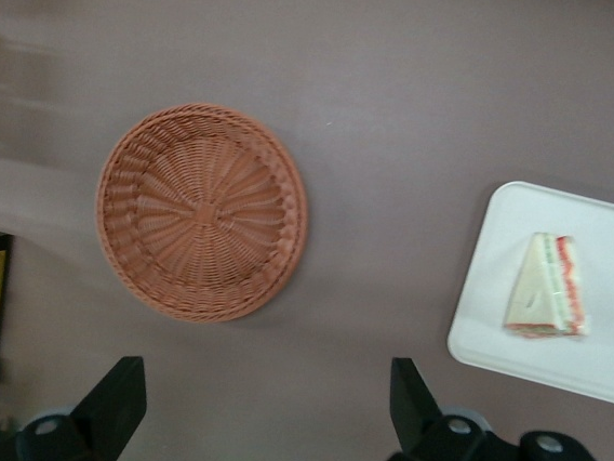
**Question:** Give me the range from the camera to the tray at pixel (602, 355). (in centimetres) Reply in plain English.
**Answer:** Measured from the camera, the tray at pixel (602, 355) is 58.3 cm away.

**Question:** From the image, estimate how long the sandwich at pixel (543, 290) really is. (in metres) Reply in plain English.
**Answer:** Physically, the sandwich at pixel (543, 290) is about 0.145 m in length.

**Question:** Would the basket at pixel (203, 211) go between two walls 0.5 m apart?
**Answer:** Yes.

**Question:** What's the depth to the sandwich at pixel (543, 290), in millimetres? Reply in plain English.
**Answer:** The camera is separated from the sandwich at pixel (543, 290) by 576 mm.

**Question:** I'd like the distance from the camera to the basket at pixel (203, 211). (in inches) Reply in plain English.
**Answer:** Seen from the camera, the basket at pixel (203, 211) lies at a depth of 23.8 in.

